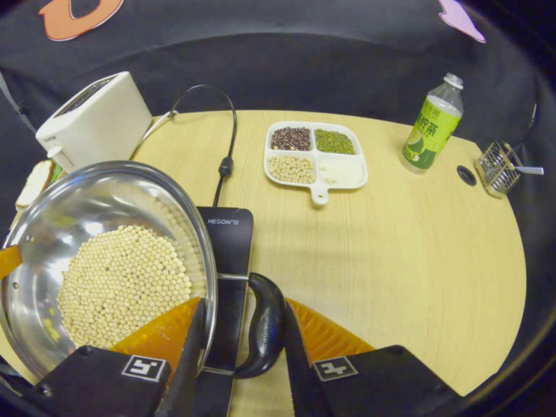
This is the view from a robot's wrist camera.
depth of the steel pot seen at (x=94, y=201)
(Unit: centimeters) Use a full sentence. The camera is separated from the steel pot seen at (x=94, y=201) by 18.7 cm.
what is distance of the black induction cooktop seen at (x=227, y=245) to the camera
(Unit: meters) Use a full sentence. From the lens, the black induction cooktop seen at (x=227, y=245) is about 0.219 m away.
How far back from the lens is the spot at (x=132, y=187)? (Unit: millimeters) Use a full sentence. The camera is separated from the spot at (x=132, y=187) by 186 mm.
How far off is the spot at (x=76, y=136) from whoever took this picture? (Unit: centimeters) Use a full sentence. In this image, the depth of the spot at (x=76, y=136) is roughly 22.4 cm.
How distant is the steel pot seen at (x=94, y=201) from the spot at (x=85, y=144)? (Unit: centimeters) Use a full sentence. The segment joining the spot at (x=85, y=144) and the steel pot seen at (x=94, y=201) has a length of 15.1 cm.
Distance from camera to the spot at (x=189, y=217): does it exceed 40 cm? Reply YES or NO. NO
